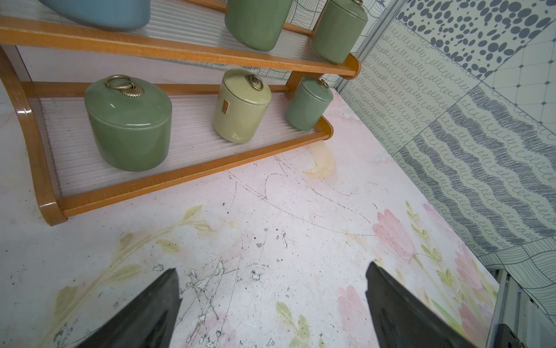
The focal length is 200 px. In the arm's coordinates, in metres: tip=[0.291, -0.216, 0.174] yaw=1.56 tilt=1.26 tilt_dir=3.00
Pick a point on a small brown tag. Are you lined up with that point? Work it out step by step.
Small brown tag: pixel (224, 106)
Going straight down, the gripper lands at: (213, 327)
Gap right in the image ≈ -0.051 m (measured in the arm's xy plane; from this camera angle, the point appears right of the landing spot)
Gap up in the image ≈ 0.240 m
Image right, in the arm's axes = (cos(yaw), sin(yaw)) = (cos(1.56), sin(1.56)) = (0.011, 1.000)
Image up, in the arm's axes = (-sin(yaw), cos(yaw)) = (-1.000, 0.011)
Move = gap right · image right + gap up · image up = -0.051 · (0.011, 1.000) + 0.240 · (-1.000, 0.011) = (-0.241, -0.048) m
Target = tip + move = (0.291, -0.216) + (-0.241, -0.048) = (0.050, -0.264) m
Distance to move = √((-0.241)² + (-0.048)²) = 0.246 m
Lined up (within 0.02 m)? 0.246 ≥ 0.02, so no
